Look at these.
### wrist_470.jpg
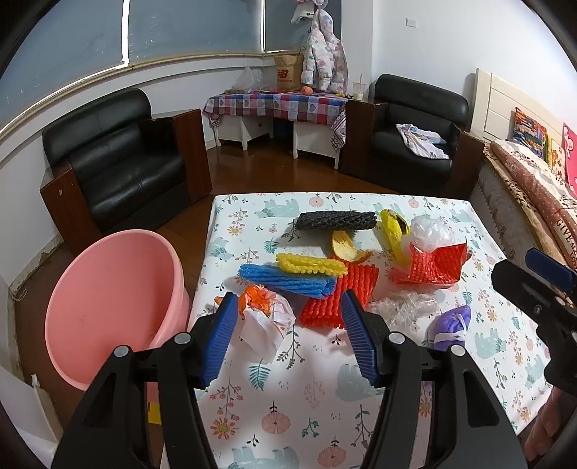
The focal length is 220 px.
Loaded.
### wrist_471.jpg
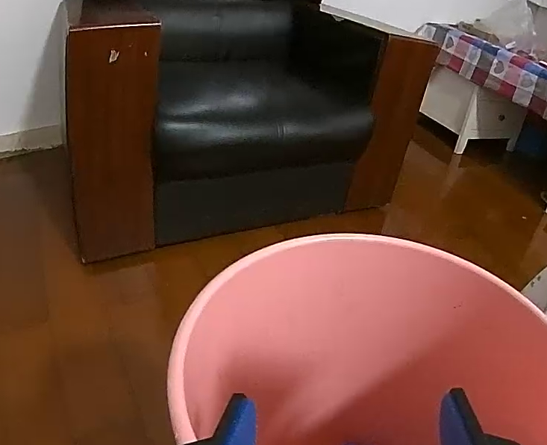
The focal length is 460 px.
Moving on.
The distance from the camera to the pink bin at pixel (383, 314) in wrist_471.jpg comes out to 31 centimetres.
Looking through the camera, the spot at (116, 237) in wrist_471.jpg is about 101 centimetres away.
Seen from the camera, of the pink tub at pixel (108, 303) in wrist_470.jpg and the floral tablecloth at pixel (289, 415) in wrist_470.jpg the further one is the pink tub.
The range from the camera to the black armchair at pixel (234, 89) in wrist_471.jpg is 110 centimetres.
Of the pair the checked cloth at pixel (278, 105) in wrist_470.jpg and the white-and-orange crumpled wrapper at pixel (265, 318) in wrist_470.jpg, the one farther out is the checked cloth.
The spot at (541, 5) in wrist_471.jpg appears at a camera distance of 211 centimetres.
